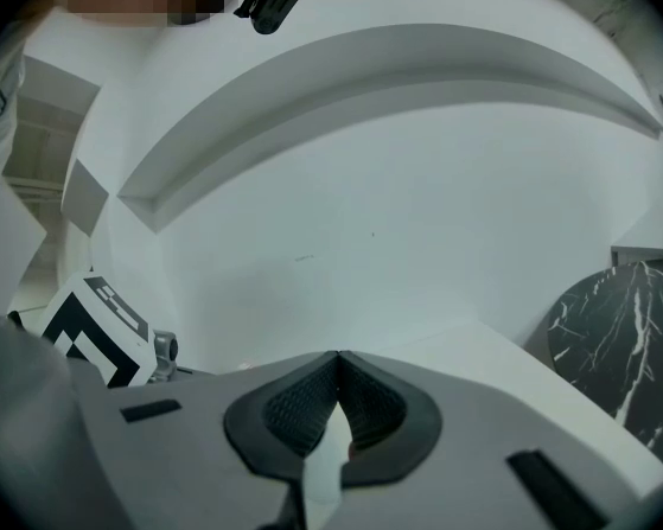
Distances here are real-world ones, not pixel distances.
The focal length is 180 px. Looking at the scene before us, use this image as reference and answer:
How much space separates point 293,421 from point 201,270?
23.50 inches

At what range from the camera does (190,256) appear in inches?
19.93

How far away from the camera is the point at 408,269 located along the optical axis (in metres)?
0.393

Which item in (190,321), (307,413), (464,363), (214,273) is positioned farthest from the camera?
(190,321)

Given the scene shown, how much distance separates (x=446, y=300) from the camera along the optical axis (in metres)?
0.382

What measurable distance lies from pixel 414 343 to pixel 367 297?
170 millimetres

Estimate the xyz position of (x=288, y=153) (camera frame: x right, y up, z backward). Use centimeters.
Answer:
(-11.0, 28.6, -41.3)

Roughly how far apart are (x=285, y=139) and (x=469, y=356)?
65.8 cm

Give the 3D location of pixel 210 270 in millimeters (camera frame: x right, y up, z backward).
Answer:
(-372, -18, -494)

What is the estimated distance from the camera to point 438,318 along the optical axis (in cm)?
38.9

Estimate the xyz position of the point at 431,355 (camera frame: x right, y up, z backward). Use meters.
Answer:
(0.216, -0.196, -0.334)

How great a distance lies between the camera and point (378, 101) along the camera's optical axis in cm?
35.8

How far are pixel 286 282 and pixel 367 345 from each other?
0.261 metres

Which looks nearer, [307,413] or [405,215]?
[307,413]

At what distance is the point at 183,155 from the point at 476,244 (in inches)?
33.90

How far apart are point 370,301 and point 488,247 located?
0.321m

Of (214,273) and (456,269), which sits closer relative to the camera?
(456,269)

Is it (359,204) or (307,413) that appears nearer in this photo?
(307,413)

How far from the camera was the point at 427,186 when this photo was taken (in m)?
0.365

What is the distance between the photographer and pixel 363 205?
39.7 centimetres

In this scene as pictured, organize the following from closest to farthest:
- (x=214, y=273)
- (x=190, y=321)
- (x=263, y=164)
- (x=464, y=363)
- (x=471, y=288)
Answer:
(x=464, y=363), (x=471, y=288), (x=263, y=164), (x=214, y=273), (x=190, y=321)

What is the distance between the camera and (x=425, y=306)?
39.3 centimetres

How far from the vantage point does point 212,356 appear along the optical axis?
1.759ft
